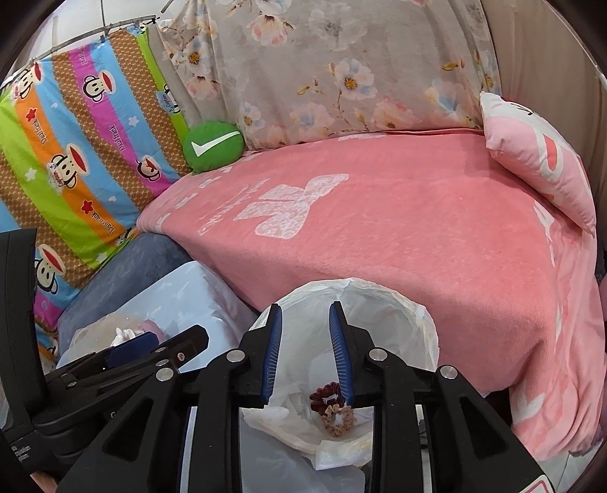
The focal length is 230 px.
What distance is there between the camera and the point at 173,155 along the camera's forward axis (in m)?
1.06

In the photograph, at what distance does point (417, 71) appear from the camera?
1.706 feet

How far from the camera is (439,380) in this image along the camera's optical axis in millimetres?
63

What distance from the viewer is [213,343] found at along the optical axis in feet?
1.13

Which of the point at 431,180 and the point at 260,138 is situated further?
the point at 260,138

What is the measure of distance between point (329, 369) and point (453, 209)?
39.7 cm

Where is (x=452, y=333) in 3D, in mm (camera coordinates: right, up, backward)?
(207, -110, -271)

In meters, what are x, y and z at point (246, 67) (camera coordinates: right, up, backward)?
(-0.263, 0.839, -0.777)

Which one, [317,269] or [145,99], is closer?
[317,269]

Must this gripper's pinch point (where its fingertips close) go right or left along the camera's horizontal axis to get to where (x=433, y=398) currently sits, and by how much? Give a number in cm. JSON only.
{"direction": "right", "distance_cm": 4.4}

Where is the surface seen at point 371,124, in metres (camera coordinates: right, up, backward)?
(0.255, 0.504, -0.783)

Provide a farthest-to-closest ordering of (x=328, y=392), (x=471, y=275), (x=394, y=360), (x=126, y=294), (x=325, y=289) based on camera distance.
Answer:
(x=126, y=294)
(x=328, y=392)
(x=325, y=289)
(x=471, y=275)
(x=394, y=360)

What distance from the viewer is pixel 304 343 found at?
1.317 feet

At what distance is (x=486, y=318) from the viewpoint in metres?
0.23

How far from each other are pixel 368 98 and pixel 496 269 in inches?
29.23

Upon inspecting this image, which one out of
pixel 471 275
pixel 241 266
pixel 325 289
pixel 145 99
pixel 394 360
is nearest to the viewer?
pixel 394 360

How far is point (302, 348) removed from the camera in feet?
1.32

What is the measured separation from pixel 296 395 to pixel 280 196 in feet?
1.52

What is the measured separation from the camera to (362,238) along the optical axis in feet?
1.23

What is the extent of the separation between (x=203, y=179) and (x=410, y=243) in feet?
3.33

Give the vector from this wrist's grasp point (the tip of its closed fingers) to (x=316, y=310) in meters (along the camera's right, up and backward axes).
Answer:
(0.017, -0.052, -0.244)

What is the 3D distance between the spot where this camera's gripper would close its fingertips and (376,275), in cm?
21.3

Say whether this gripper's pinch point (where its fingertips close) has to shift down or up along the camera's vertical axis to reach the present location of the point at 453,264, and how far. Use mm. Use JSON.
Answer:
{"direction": "up", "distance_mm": 24}

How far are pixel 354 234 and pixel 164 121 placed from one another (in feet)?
4.01

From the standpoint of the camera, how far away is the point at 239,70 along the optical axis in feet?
2.62

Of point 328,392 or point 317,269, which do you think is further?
point 328,392

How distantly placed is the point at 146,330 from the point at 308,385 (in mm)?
320
